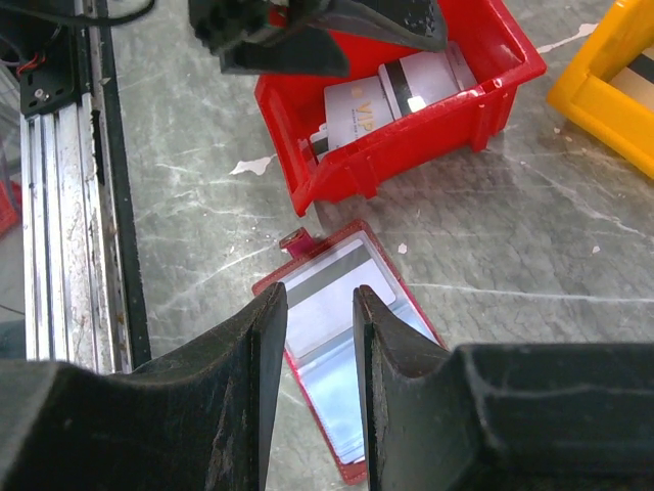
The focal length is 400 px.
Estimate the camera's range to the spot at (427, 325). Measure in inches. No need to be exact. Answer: About 11 inches from the camera.
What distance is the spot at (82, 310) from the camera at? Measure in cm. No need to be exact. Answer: Somewhere near 36 centimeters.
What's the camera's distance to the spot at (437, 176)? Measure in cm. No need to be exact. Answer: Estimated at 31 centimeters.
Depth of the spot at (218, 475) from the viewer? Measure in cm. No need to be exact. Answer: About 7 centimeters.
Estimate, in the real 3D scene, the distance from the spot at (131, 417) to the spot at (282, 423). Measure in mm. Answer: Estimated: 269 millimeters.
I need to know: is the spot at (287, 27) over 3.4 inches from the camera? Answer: yes
